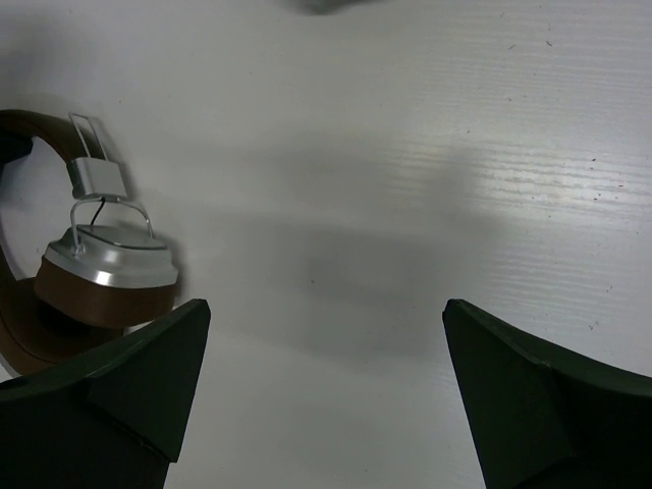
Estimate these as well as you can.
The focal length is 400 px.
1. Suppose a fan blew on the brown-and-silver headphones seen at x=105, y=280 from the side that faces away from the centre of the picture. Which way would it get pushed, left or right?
right
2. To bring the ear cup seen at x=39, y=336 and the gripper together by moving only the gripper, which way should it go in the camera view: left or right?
left
